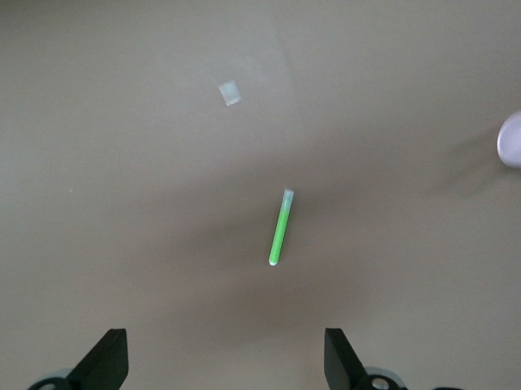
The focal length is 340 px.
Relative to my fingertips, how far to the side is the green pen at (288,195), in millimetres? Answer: 75 mm to the right.
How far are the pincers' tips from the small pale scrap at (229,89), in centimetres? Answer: Roughly 41.2 cm.
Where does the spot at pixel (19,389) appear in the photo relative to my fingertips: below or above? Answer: The spot at pixel (19,389) appears below the fingertips in the photo.
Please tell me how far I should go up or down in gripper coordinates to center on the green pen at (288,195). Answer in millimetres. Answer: The up/down move of the end effector in its own frame that lines it up with the green pen at (288,195) is 52 mm up.
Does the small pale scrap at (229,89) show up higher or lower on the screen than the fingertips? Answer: In the picture, the small pale scrap at (229,89) appears higher than the fingertips.
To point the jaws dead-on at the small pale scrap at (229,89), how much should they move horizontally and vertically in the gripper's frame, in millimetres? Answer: You'd move 18 mm to the left and 212 mm up.
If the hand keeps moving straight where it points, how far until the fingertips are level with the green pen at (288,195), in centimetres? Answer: 38.1 cm from the fingertips.
